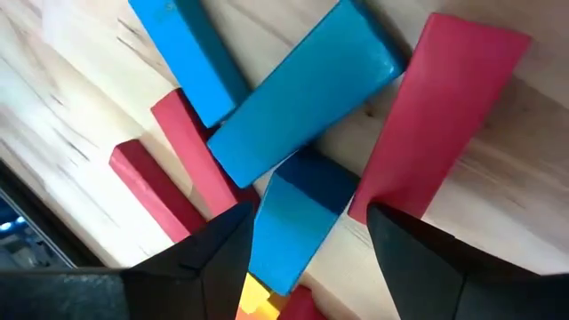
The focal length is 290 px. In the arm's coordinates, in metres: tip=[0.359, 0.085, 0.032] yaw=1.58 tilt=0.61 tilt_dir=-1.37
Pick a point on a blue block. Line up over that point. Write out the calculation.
Blue block: pixel (293, 226)
Spot straight below the gripper: (315, 211)
Error right in the picture ≈ -0.009 m
Error up in the picture ≈ -0.009 m
Picture right, in the arm's axes = (cos(yaw), sin(yaw)) = (cos(1.58), sin(1.58)) = (-0.009, 1.000)
Picture up, in the arm's axes = (-sin(yaw), cos(yaw)) = (-1.000, -0.009)
Move = error right · picture right + error up · picture up = -0.009 · (-0.009, 1.000) + (-0.009) · (-1.000, -0.009) = (0.009, -0.009) m
Target = tip + move = (0.359, 0.085) + (0.009, -0.009) = (0.368, 0.076) m
Distance to move = √(0.009² + (-0.009)²) = 0.013 m
Lined up already (within 0.02 m)? 0.013 < 0.02, so yes
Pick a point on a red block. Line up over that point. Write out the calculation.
Red block: pixel (444, 116)
Spot straight below the gripper: (315, 211)
Error right in the picture ≈ 0.034 m
Error up in the picture ≈ 0.041 m
Picture right, in the arm's axes = (cos(yaw), sin(yaw)) = (cos(1.58), sin(1.58)) = (-0.009, 1.000)
Picture up, in the arm's axes = (-sin(yaw), cos(yaw)) = (-1.000, -0.009)
Move = error right · picture right + error up · picture up = 0.034 · (-0.009, 1.000) + 0.041 · (-1.000, -0.009) = (-0.041, 0.034) m
Target = tip + move = (0.359, 0.085) + (-0.041, 0.034) = (0.318, 0.119) m
Distance to move = √((-0.041)² + 0.034²) = 0.053 m
Lined up already (within 0.02 m)? 0.053 ≥ 0.02, so no
